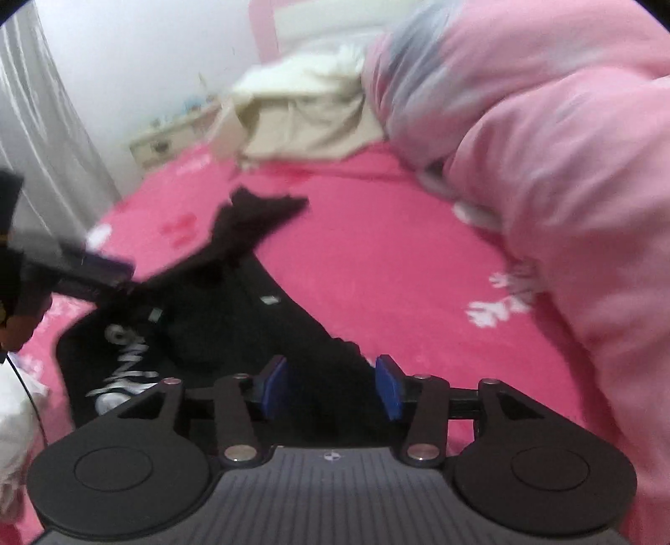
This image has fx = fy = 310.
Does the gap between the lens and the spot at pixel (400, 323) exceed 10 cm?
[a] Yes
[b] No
a
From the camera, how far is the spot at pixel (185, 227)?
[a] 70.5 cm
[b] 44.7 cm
b
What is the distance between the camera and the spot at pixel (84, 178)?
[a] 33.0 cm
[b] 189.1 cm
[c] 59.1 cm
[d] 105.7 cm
d
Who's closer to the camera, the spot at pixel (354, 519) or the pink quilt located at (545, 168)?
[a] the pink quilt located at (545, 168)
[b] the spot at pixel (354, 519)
b
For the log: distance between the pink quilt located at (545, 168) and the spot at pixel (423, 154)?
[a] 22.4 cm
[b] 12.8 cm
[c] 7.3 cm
a
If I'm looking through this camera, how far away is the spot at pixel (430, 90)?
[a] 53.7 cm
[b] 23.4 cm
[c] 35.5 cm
b
